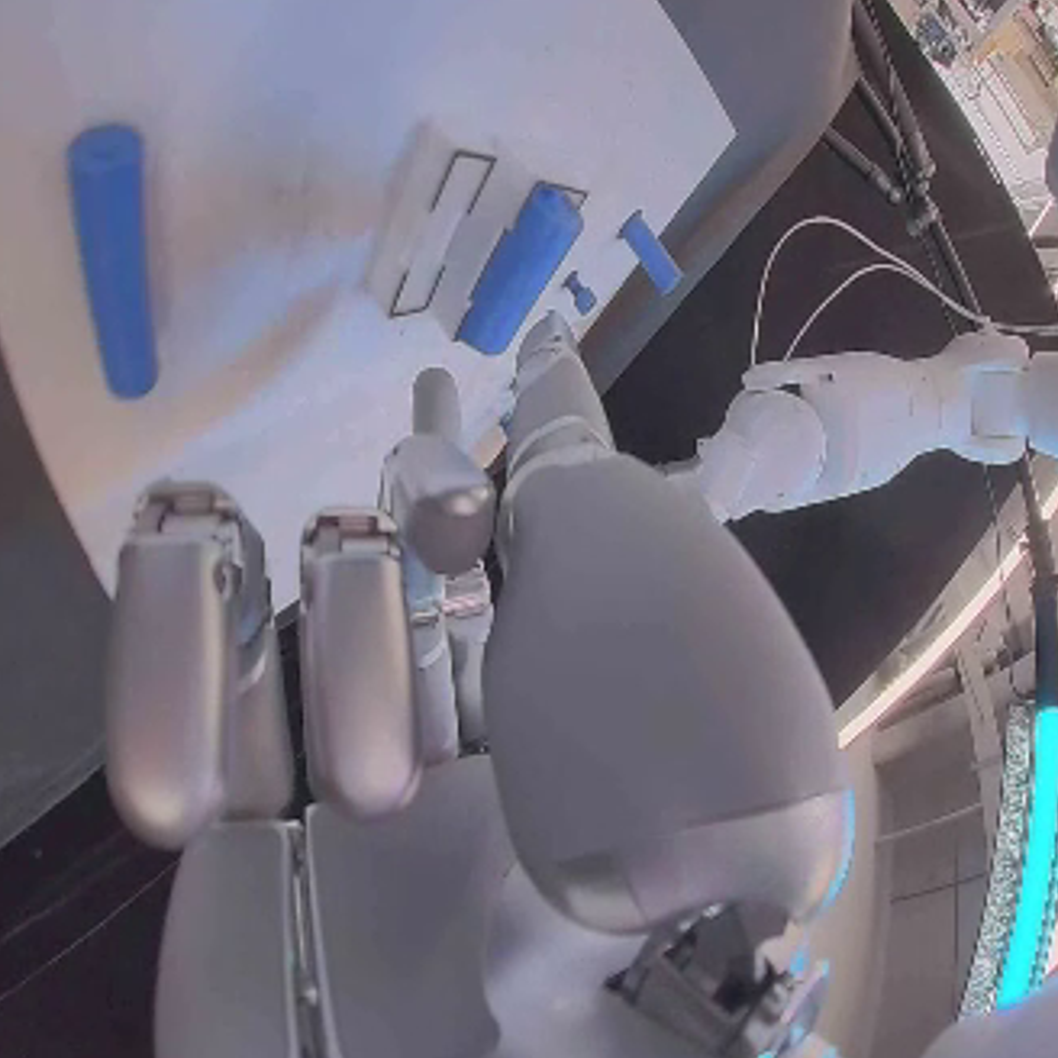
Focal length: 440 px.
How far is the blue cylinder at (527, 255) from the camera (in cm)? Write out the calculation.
Real size ≈ 6.2 cm
Edges: (474, 345), (567, 190)
Apparent size = √((567 − 474)² + (345 − 190)²) = 181 px
Depth = focal length × real size ÷ apparent size = 440 × 6.2 ÷ 181 = 15.1 cm
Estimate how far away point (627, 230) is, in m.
0.239
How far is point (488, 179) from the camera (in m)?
0.124
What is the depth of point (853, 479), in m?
0.333
